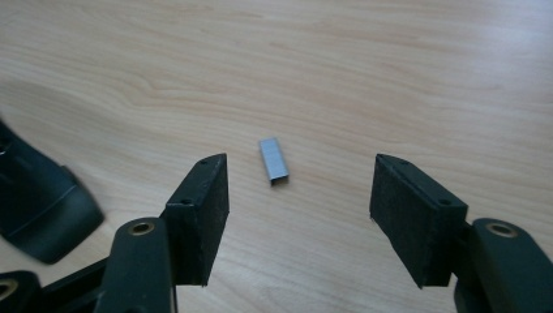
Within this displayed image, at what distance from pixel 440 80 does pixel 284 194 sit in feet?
0.584

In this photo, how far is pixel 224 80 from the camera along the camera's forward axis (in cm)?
26.6

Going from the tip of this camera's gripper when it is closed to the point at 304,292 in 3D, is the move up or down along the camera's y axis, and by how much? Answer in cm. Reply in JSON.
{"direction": "down", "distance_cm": 6.5}

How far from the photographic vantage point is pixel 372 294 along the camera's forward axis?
146 mm

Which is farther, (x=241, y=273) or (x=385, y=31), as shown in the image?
(x=385, y=31)

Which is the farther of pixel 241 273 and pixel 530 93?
pixel 530 93

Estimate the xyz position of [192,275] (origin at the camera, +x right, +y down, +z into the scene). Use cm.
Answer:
(-2.2, 3.1, 7.3)

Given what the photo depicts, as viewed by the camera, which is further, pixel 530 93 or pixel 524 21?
pixel 524 21

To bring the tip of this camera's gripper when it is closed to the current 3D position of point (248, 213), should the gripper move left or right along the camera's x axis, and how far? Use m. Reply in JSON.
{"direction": "left", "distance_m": 0.026}

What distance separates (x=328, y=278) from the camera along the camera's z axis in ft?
0.498

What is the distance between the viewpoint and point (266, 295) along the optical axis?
149mm

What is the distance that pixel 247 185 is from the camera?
19.2 centimetres

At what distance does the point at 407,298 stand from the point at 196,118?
0.633 feet

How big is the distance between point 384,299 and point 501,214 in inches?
3.60

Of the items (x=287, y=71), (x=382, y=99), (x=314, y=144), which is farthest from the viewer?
(x=287, y=71)

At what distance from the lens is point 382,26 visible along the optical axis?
0.311m

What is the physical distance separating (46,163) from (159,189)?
0.256ft

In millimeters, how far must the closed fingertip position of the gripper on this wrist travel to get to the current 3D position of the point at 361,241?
78

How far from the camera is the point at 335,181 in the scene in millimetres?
189

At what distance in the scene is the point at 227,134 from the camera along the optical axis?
22.2 cm

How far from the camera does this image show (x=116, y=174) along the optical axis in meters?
0.204

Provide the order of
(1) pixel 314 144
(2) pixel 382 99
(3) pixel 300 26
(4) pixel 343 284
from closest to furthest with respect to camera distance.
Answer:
1. (4) pixel 343 284
2. (1) pixel 314 144
3. (2) pixel 382 99
4. (3) pixel 300 26

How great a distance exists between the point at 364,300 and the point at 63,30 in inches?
17.25

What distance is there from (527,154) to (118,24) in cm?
43.6

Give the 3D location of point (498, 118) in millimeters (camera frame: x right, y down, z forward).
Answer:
(171, -29, 216)

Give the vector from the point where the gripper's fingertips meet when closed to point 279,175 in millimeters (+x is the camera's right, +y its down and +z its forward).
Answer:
(-6, 6, 69)

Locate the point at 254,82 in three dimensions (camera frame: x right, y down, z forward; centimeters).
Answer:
(-1.9, -6.7, 26.0)
